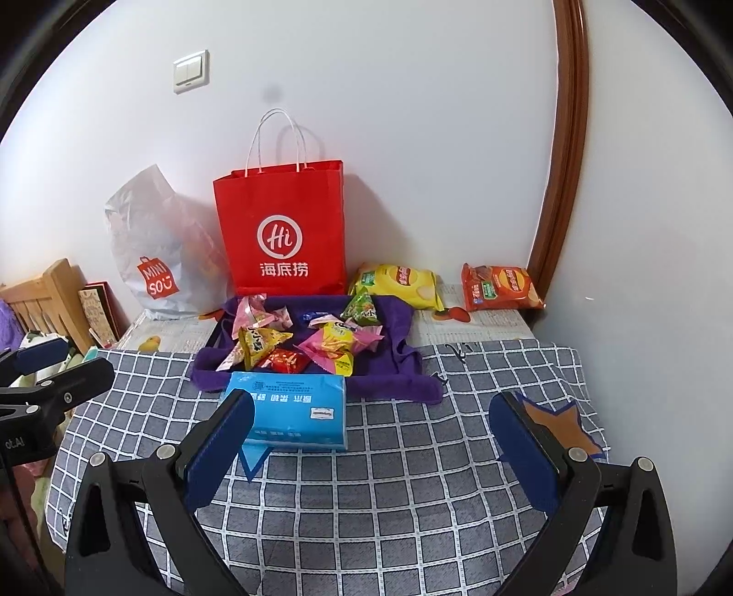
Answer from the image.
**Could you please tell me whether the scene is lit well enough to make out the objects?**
Yes, the scene is brightly lit and the objects are easy to make out.

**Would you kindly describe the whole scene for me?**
Several bags and snack packets are gathered toward the back of a cloth-covered surface against a pale wall, with a blue box in front of them. Some of the small packets rest on purple fabric, and larger bags stand or lie behind and beside it. Two dark gripper fingers with blue pads reach in from the bottom of the view.

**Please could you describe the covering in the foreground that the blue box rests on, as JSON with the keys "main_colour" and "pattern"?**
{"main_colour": "grey", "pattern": "white checked lines"}

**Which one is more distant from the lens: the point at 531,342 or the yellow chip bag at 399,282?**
the yellow chip bag at 399,282

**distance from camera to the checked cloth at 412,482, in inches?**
11.3in

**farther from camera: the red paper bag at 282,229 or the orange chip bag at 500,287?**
the orange chip bag

